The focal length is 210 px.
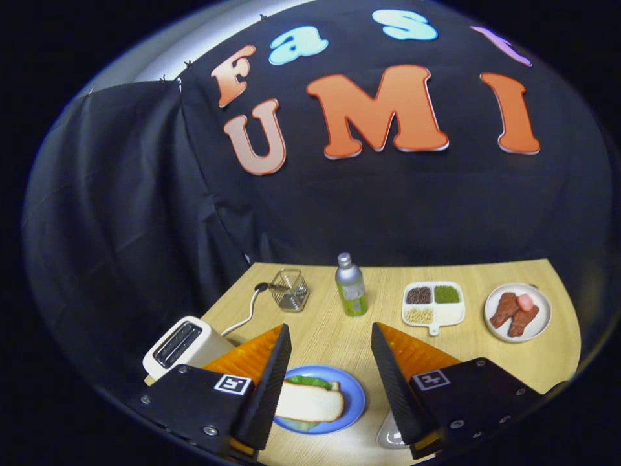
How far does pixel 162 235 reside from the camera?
0.810m

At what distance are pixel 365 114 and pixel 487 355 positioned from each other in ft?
2.355

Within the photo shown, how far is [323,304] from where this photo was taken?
1.900ft

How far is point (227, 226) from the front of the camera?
3.431ft

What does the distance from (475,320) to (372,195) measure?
1.587ft

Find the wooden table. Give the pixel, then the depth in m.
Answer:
(329, 330), 0.479 m

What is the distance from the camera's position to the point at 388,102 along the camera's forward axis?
0.412 meters

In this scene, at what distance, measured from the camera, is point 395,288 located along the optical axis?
0.561m

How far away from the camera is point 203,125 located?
77.0 cm

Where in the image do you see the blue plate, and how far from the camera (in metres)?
(353, 396), 0.270 metres

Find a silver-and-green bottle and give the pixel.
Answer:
(350, 286)

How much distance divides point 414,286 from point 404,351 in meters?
0.512

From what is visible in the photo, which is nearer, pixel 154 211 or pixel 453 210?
pixel 453 210

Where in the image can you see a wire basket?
(289, 290)

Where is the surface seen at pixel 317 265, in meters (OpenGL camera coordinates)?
(0.028, -0.160, -0.899)

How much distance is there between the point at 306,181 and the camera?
68.3 centimetres

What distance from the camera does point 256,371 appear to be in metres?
0.080

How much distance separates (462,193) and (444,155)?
124 millimetres

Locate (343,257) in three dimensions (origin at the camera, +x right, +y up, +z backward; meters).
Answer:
(0.071, -0.059, -0.447)

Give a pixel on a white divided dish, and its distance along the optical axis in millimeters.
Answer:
(434,304), 436 millimeters

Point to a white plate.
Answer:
[518,312]

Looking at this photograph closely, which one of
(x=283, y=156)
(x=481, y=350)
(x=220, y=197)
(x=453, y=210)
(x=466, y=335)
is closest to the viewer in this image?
(x=481, y=350)

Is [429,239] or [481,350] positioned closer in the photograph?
[481,350]
